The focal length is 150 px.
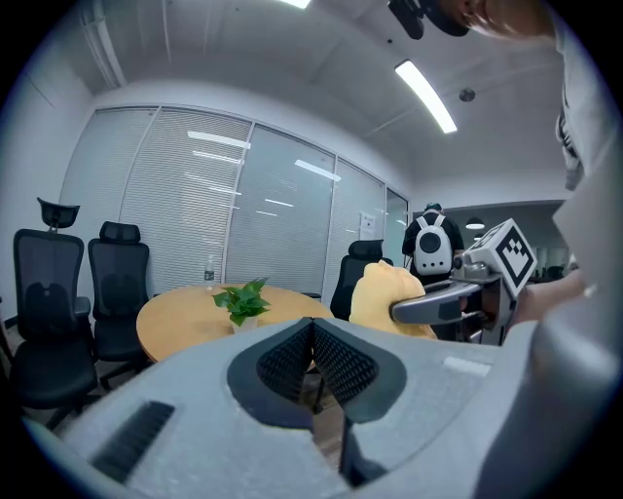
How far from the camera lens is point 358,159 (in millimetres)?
2094

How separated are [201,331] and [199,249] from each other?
3.117 feet

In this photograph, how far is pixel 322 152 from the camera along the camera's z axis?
1.745 meters

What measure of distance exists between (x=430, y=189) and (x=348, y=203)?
2.308 m

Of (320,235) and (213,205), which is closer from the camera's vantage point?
(213,205)

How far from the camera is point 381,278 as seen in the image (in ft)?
0.622

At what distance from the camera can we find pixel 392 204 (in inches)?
102.81

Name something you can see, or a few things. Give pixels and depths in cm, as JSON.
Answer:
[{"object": "flower pot", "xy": [238, 326], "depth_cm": 40.3}]

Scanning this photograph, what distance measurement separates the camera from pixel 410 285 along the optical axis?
171 millimetres

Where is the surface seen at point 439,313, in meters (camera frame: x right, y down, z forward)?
(0.136, 0.072, 0.122)

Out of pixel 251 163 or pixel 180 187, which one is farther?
pixel 251 163

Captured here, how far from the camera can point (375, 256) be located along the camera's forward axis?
1.092 m

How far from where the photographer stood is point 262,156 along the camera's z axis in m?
1.367

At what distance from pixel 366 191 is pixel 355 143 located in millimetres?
835

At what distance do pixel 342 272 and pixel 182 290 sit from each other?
50.34 inches

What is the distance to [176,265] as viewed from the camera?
100.6 cm

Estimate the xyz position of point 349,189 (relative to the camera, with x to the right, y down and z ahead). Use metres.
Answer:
(0.518, -0.813, 1.974)

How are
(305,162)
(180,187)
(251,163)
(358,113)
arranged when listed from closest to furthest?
(180,187) < (251,163) < (305,162) < (358,113)
